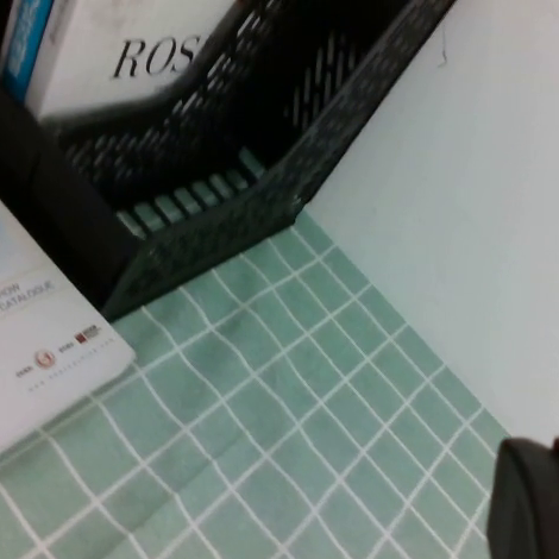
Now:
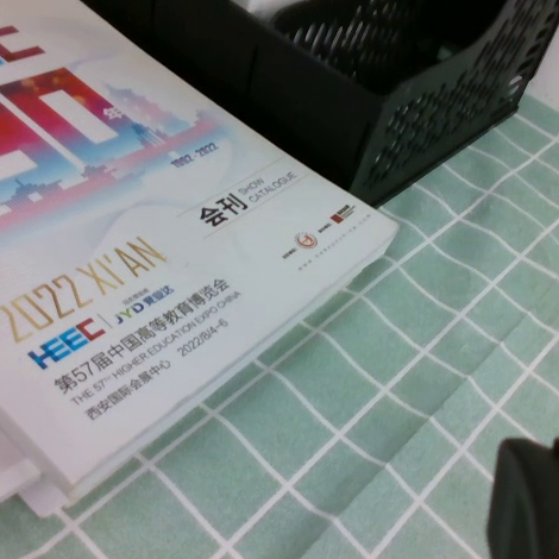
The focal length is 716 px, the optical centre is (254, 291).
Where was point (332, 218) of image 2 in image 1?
[76, 337]
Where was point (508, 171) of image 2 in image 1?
[267, 286]
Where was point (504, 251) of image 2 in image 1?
[241, 368]
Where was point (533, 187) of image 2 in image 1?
[285, 305]
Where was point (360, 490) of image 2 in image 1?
out of view
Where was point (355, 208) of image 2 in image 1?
[100, 330]
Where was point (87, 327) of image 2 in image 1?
out of view
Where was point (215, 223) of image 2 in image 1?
out of view
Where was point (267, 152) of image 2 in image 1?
[32, 256]
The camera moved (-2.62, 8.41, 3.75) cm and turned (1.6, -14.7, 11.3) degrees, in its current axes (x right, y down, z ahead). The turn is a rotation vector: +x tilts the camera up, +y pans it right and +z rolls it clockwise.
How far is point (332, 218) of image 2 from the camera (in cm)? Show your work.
In image 1: (76, 337)
Lens distortion: small
With the camera's turn undone = (76, 337) rotated by (-1.6, 14.7, -11.3) degrees = (276, 371)
Disparity in y = 371 - 218 = 153 px
Pixels from centre = 371 - 291 = 80 px
Depth = (focal length × move down - pixels from centre × move ahead) / disparity = (716 × 8.41 - 80 × 3.75) / 153 = (6021.56 - 300) / 153 = 5721.56 / 153 = 37.4 cm
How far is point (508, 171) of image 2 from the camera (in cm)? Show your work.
In image 1: (267, 286)
Lens distortion: small
With the camera's turn undone = (267, 286) rotated by (-1.6, 14.7, -11.3) degrees = (455, 285)
Disparity in y = 285 - 171 = 114 px
Pixels from centre = 285 - 291 = -6 px
Depth = (focal length × move down - pixels from centre × move ahead) / disparity = (716 × 8.41 - (-6) × 3.75) / 114 = (6021.56 - (-22.5)) / 114 = 6044.06 / 114 = 53.0 cm
